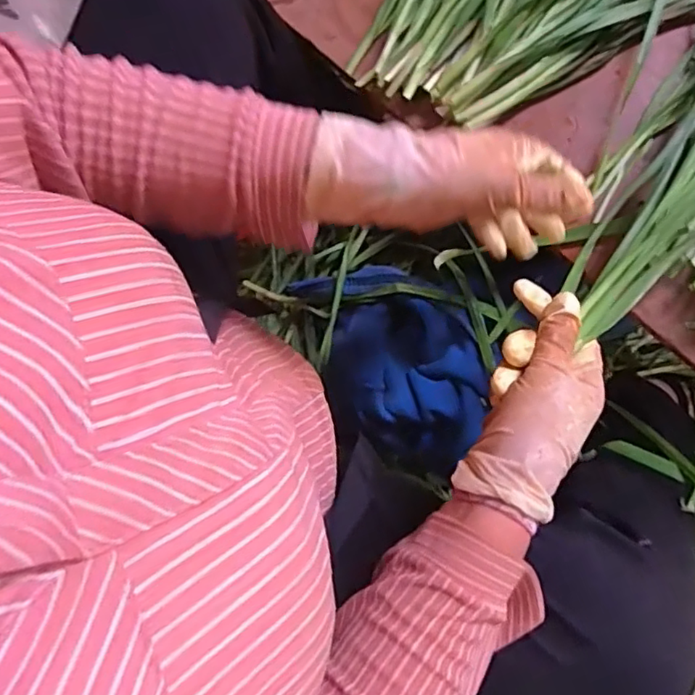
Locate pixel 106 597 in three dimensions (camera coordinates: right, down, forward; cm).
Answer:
(-6.8, 7.1, 20.0)

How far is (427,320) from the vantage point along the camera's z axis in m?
0.517

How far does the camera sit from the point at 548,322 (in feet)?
1.180

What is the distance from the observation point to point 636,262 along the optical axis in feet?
1.200

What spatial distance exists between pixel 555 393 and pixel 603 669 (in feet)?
0.581

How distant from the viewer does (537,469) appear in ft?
1.049

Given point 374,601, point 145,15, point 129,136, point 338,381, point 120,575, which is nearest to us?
point 120,575

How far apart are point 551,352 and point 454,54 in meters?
0.281

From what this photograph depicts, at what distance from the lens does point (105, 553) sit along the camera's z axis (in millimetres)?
203

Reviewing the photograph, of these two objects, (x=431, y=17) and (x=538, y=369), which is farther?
(x=431, y=17)

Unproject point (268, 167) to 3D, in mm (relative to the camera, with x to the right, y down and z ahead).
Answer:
(-40, -99, 316)

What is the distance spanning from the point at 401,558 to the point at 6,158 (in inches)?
11.03

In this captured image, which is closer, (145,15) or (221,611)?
(221,611)

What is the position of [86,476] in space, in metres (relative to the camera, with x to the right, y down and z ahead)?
(-0.077, 0.037, 0.205)

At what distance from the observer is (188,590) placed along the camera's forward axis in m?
0.218

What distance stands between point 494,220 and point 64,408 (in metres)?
0.293

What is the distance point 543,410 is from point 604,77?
32.4 centimetres

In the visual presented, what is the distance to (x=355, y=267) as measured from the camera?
2.035 ft

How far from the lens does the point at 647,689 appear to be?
0.360m

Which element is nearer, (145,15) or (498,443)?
(498,443)

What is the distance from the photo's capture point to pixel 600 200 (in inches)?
17.67

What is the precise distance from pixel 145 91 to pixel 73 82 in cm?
3.2

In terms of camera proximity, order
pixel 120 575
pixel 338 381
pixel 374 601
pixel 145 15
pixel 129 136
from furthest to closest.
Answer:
1. pixel 338 381
2. pixel 145 15
3. pixel 374 601
4. pixel 129 136
5. pixel 120 575
